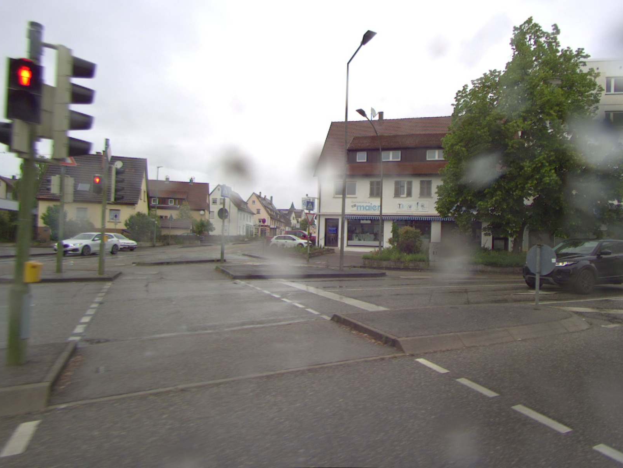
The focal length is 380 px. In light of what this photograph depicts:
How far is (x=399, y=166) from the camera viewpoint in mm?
32730

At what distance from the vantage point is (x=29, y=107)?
373 centimetres

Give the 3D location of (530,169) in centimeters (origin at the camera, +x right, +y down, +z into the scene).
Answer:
(1163, -328, 1970)

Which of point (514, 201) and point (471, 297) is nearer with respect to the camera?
point (471, 297)

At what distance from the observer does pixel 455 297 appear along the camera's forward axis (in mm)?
9141

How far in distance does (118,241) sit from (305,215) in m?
13.9

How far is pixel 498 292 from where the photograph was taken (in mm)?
10246

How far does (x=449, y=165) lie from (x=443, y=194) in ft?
5.39

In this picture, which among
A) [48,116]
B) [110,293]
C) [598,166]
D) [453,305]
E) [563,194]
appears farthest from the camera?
[563,194]

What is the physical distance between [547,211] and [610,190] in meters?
3.50

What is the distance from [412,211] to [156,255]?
20536mm

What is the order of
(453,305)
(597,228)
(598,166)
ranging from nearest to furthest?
(453,305) → (598,166) → (597,228)

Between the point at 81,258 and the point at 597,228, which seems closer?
the point at 81,258

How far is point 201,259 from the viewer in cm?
2020

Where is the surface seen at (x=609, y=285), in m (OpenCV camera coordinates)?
(9.88, 1.63, 12.11)

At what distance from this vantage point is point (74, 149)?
160 inches

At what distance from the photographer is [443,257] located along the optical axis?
73.5 feet

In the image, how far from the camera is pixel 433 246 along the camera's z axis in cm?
2260

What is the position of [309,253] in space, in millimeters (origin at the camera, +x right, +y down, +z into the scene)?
(-134, 1315, 27184)

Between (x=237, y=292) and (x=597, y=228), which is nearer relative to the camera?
(x=237, y=292)

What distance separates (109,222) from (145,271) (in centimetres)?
3383

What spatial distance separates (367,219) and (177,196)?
36939 millimetres

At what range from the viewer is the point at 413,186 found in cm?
3237
